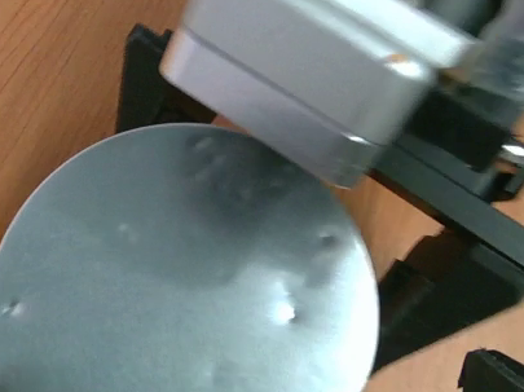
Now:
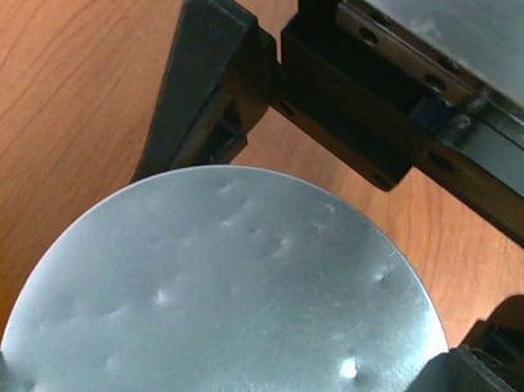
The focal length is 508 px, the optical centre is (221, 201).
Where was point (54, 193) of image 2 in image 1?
[19, 163]
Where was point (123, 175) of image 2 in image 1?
[81, 139]
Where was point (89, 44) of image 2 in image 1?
[41, 26]
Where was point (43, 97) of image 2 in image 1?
[2, 79]
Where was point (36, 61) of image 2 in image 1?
out of view
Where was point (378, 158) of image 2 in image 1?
moved
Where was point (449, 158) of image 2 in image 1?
moved
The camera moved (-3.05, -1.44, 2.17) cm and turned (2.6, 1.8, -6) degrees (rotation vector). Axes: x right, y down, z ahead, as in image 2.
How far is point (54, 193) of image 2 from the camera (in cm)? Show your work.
Match in image 1: (19, 163)
Lens distortion: small
With the camera's turn undone = (19, 163) rotated by (-2.6, -1.8, 6) degrees = (5, 164)
Parallax in x = 5 - 54 = -49 px
Pixels from centre = 5 - 221 = -216 px
Depth = (focal length · move right - pixels from centre · move ahead) / parallax = (508 · (-3.05) - (-216) · 2.17) / (-49) = (-1549.4 - (-468.72)) / (-49) = -1080.68 / (-49) = 22.1 cm
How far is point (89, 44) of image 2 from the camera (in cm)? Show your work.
Match in image 1: (41, 26)
Lens distortion: small
With the camera's turn undone = (41, 26) rotated by (-2.6, -1.8, 6) degrees = (44, 31)
Parallax in x = 44 - 89 = -45 px
Pixels from centre = 44 - 221 = -177 px
Depth = (focal length · move right - pixels from centre · move ahead) / parallax = (508 · (-3.05) - (-177) · 2.17) / (-45) = (-1549.4 - (-384.09)) / (-45) = -1165.31 / (-45) = 25.9 cm
